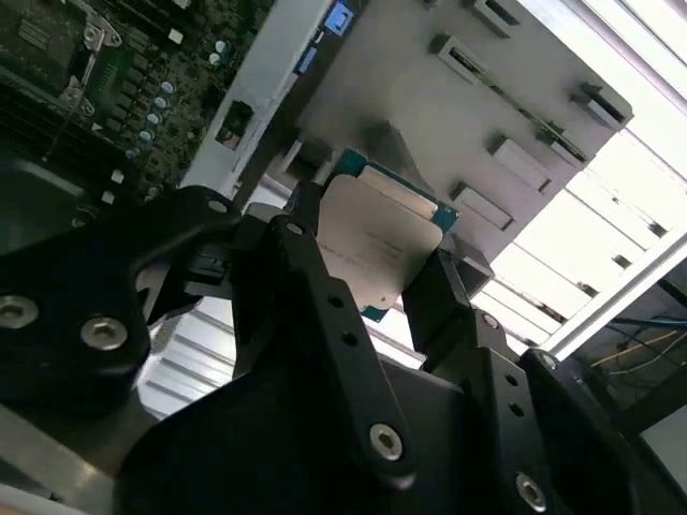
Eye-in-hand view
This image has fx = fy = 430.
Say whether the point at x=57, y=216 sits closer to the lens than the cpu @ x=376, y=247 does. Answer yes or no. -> no
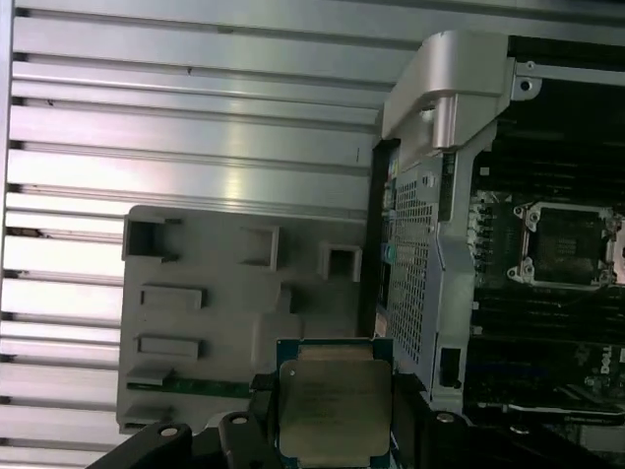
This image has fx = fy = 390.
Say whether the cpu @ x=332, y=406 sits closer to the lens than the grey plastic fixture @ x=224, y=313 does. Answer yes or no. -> yes
